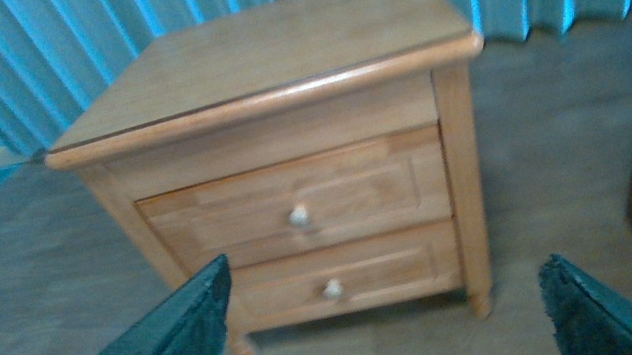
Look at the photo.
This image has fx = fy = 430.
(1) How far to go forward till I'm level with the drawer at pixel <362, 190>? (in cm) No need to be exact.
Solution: 36
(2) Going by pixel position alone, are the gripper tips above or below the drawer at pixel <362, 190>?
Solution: below
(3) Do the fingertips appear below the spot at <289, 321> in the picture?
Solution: no
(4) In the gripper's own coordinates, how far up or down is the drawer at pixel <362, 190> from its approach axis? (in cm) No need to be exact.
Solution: 21 down
